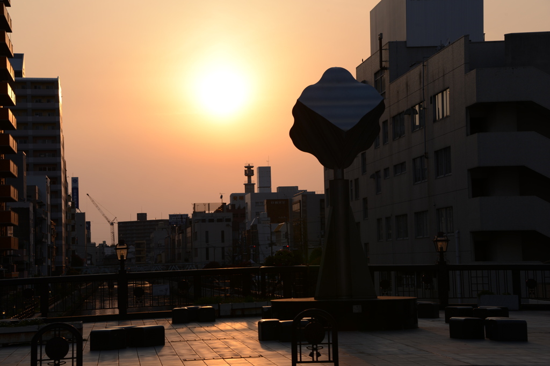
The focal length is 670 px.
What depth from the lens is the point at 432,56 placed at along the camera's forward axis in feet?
160

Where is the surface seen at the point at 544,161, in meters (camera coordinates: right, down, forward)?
(17.15, -1.38, 42.44)

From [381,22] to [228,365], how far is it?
5740cm

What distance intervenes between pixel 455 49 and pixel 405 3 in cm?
1576

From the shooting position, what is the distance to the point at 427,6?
60.2 metres

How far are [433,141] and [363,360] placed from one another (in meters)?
39.1

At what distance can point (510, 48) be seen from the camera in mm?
46000

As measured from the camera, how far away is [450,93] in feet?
152

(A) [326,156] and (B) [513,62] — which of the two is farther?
(B) [513,62]

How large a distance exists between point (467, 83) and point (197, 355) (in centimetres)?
3510

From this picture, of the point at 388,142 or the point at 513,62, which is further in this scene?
the point at 388,142

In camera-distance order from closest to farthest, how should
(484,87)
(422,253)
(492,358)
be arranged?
(492,358) → (484,87) → (422,253)

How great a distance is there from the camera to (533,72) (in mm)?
42906

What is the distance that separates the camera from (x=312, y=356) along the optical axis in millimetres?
10273

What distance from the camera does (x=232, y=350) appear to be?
14156 mm

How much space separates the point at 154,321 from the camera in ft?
72.5

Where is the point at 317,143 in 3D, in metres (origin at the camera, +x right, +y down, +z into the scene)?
(1.26, -1.18, 19.77)

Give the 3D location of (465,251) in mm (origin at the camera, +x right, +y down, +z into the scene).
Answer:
(12757, 4575, 44625)

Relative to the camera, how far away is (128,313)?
914 inches

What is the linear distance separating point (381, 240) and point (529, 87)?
22.1 metres

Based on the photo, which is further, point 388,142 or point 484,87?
point 388,142

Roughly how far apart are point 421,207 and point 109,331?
39636mm

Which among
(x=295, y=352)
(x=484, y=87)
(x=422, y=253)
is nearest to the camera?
(x=295, y=352)
